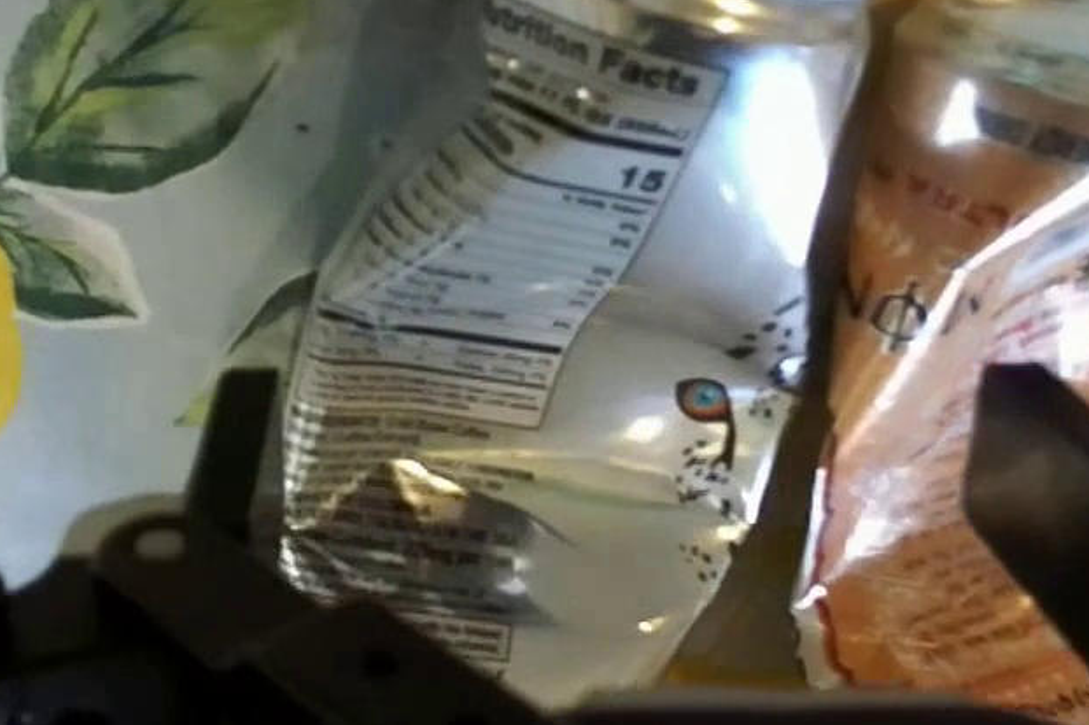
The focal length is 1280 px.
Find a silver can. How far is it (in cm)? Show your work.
Location: (576, 298)
Opposite edges: (348, 216), (800, 367)
Size in pixels = √((800 − 348)² + (367 − 216)²) = 477 px
Actual size ≈ 7.7 cm
Distance = focal length × actual size / size in pixels = 1280 × 7.7 / 477 = 20.7 cm
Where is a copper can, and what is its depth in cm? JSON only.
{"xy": [1000, 272], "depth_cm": 20.0}
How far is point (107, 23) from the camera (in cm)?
20.5
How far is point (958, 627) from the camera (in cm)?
23.0
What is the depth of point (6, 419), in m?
0.228
